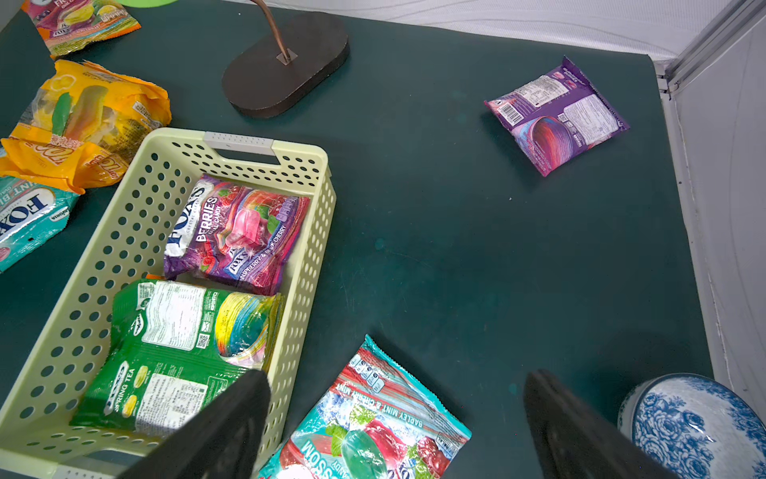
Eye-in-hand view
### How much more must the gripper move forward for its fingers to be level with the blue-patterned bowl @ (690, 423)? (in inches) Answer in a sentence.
Along the tool axis, the blue-patterned bowl @ (690, 423) sits beyond the tool tip by 3.2 inches.

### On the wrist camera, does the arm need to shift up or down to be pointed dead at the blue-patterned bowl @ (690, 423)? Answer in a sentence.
To be aimed dead at the blue-patterned bowl @ (690, 423), I should move in my camera view down.

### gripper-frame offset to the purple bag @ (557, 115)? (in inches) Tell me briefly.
Move 9.2 inches right, 2.3 inches up and 13.9 inches forward.

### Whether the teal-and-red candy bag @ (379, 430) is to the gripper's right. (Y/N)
N.

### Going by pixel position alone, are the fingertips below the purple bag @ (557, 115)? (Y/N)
Y.

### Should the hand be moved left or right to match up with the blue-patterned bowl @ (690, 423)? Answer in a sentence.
To center on the blue-patterned bowl @ (690, 423), the arm must translate right.

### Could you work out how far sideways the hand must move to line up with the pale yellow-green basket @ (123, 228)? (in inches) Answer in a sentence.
Lining my fingers up with the pale yellow-green basket @ (123, 228) takes a sideways move of 11.4 inches left.

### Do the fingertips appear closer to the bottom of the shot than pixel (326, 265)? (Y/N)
Y.

